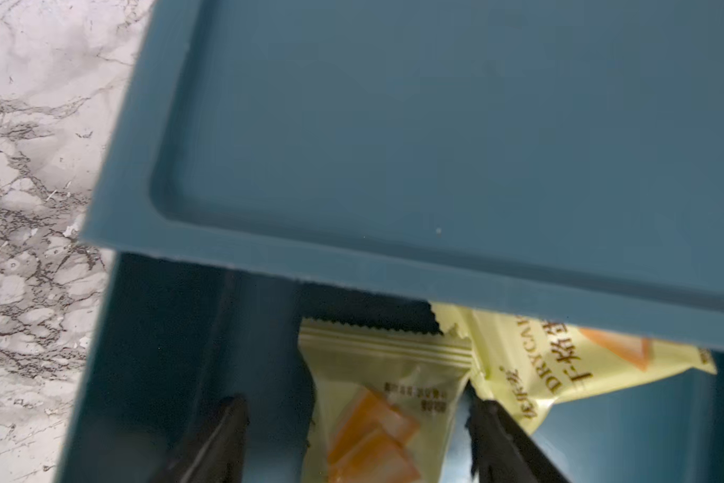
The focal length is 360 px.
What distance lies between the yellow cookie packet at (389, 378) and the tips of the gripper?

16 mm

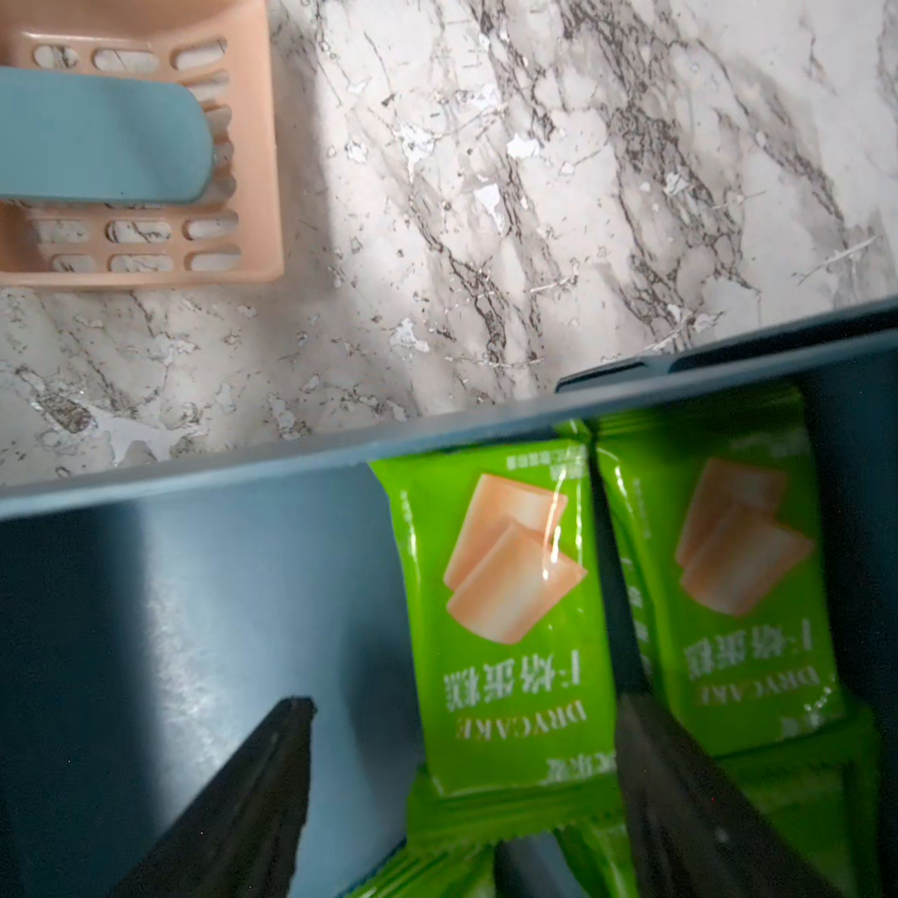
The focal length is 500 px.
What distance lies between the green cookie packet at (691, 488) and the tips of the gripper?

67 mm

